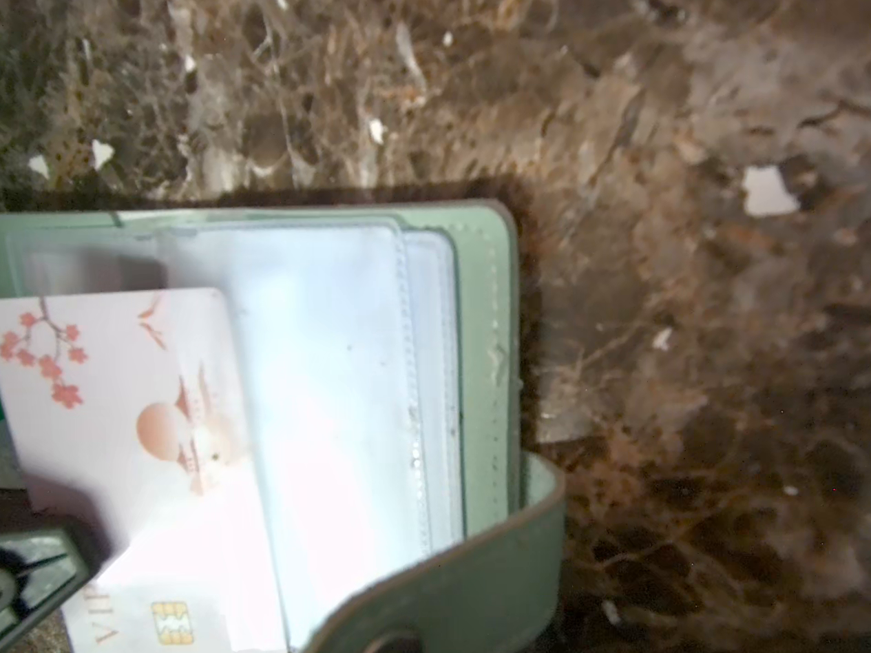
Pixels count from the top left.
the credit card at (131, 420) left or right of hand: Left
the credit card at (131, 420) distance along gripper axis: 26 mm
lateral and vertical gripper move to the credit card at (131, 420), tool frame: Left: 81 mm, up: 31 mm
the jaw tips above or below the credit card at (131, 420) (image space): Below
